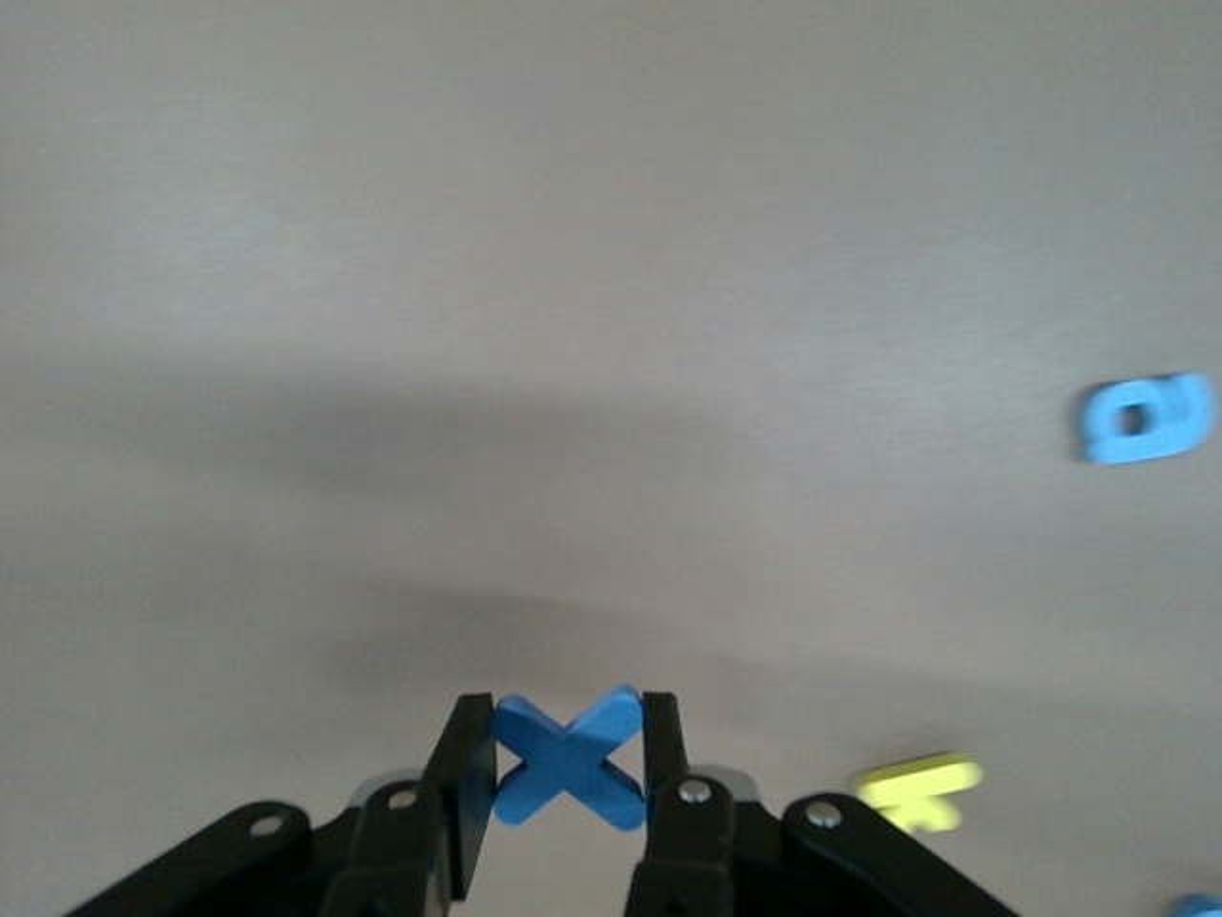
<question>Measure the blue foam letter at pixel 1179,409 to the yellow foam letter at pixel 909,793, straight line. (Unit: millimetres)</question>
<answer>Just about 140 mm.</answer>
